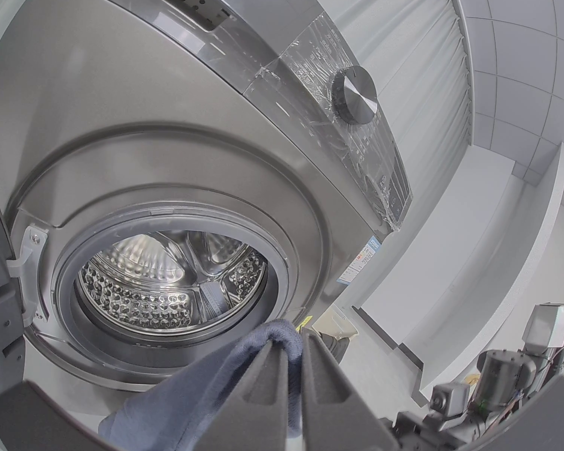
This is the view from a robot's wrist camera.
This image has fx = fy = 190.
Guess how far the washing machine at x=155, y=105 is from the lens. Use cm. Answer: approx. 10.8 centimeters
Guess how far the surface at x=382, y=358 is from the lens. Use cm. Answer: approx. 152.7 centimeters
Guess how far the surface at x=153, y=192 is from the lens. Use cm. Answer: approx. 14.6 centimeters
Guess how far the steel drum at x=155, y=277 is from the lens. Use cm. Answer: approx. 47.1 centimeters
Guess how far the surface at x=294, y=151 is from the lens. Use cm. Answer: approx. 17.6 centimeters
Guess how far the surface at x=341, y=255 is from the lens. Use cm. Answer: approx. 31.2 centimeters
